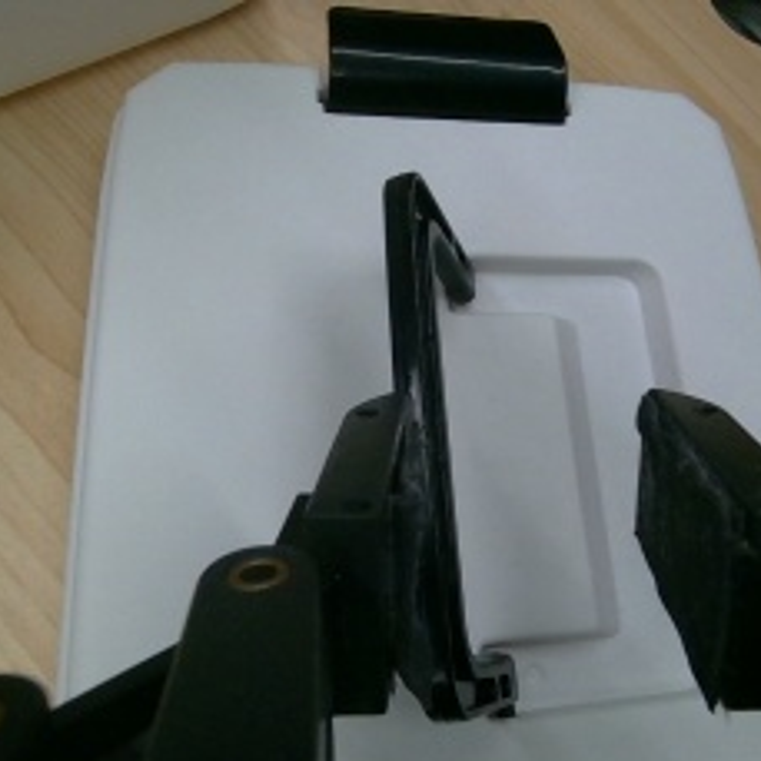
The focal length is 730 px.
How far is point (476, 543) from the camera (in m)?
0.163
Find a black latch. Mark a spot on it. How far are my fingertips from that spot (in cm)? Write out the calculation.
Where the fingertips would meet: pixel (524, 440), depth ~ 11.2 cm
Black latch: pixel (423, 64), depth ~ 19.6 cm
Ahead = object depth - fingertip depth = 19.6 - 11.2 = 8.4 cm
Right of the fingertips ~ -2.1 cm
Down from the fingertips ~ -9.7 cm
Distance = sqrt(ahead**2 + right**2 + down**2) = sqrt(8.4**2 + (-2.1)**2 + (-9.7)**2) = 13.0 cm
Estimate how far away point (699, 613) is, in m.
0.084
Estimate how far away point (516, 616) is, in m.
0.160
